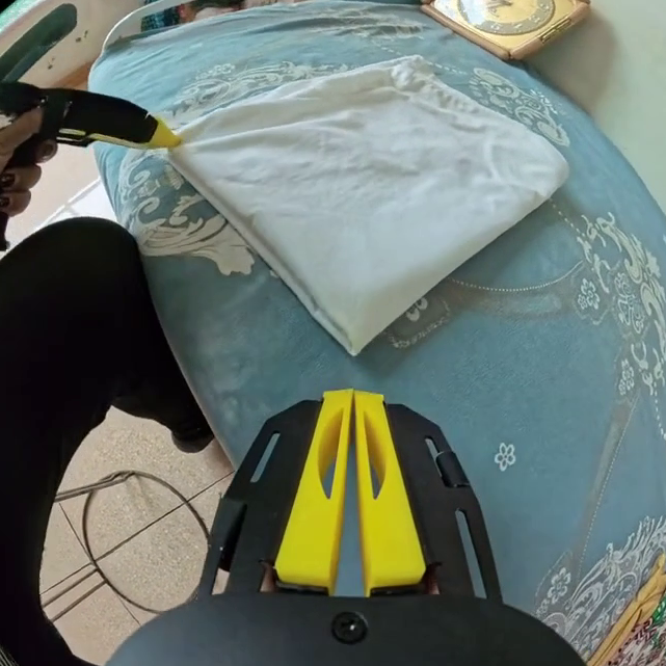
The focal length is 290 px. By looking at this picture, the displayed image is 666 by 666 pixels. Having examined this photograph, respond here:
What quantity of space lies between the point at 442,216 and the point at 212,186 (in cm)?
26.7

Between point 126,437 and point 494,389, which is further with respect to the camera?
point 126,437

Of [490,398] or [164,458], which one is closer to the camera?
[490,398]

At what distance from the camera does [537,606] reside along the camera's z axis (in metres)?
0.196

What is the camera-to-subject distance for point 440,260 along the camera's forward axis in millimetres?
318

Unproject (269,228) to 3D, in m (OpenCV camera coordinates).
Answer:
(-0.065, -0.110, 0.295)

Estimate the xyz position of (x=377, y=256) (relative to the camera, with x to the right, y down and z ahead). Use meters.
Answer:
(0.046, -0.082, 0.304)

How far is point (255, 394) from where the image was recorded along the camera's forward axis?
0.249 m

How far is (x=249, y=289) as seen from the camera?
280 millimetres

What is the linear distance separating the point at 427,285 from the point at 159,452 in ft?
3.263

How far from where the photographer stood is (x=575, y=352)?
1.030 ft

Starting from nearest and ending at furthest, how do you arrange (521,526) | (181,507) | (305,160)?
(521,526), (305,160), (181,507)

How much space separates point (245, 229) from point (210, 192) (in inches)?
2.82

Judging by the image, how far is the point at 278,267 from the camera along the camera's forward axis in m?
0.293

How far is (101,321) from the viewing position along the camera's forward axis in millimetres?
239

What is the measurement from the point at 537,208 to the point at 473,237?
0.187 metres

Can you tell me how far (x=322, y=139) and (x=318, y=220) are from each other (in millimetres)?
129

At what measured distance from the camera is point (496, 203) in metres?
0.353

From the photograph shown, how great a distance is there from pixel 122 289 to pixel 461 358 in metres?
0.364

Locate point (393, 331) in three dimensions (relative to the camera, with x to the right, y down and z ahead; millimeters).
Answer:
(61, -2, 292)

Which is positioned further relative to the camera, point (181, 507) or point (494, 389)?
point (181, 507)

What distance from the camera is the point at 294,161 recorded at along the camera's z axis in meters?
0.319

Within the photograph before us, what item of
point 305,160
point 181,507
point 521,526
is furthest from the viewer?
point 181,507
